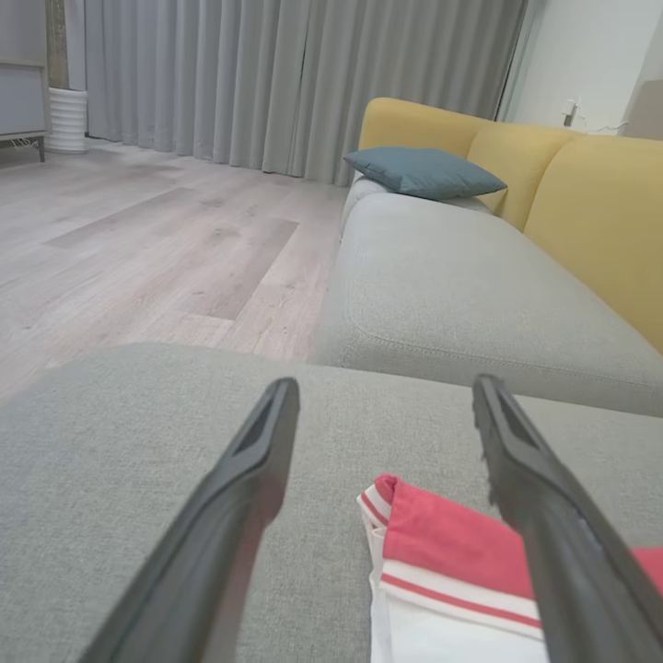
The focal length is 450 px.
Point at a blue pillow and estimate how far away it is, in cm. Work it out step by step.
Pixel: (425, 173)
Opposite edges: (357, 169), (497, 178)
Size in pixels = √((497 − 357)² + (178 − 169)²) = 140 px
Actual size ≈ 54.7 cm
Depth = focal length × actual size / size in pixels = 450 × 54.7 / 140 = 175.8 cm
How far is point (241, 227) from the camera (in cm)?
205.7
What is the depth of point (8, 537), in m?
0.23
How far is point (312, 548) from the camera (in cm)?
25.2
